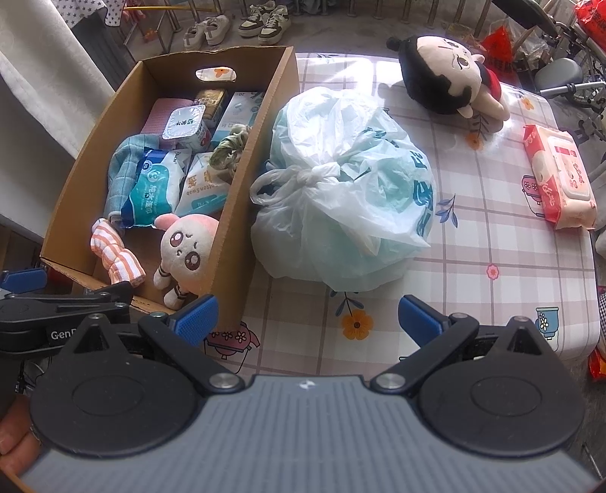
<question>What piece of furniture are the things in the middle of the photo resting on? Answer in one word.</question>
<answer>Table</answer>
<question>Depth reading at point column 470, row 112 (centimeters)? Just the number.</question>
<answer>34.5</answer>
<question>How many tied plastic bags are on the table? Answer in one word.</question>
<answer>One</answer>
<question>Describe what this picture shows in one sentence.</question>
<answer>A gripper with blue pads faces a table with a plaid, flower-patterned cover, holding an open cardboard box of packets, cloths and a plush toy, next to a knotted plastic bag, a dark-haired doll and a pink and white pack.</answer>
